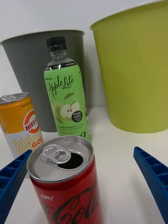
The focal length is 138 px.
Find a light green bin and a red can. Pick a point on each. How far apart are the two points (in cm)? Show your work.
Light green bin: pixel (136, 66), depth ≈ 23.8 cm
Red can: pixel (64, 185), depth ≈ 8.8 cm
Gap in the image plane ≈ 16.5 cm
Depth gap = 23.8 − 8.8 = 15.0 cm
Straight-line distance = √(gap in the image plane² + depth gap²) = √(16.5² + 15.0²) = 22.3 cm
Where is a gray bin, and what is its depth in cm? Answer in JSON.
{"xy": [32, 66], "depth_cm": 28.0}
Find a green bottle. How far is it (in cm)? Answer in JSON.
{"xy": [66, 101], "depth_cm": 22.4}
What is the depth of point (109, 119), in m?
0.382
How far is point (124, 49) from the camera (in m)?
0.233
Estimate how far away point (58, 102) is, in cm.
22.6
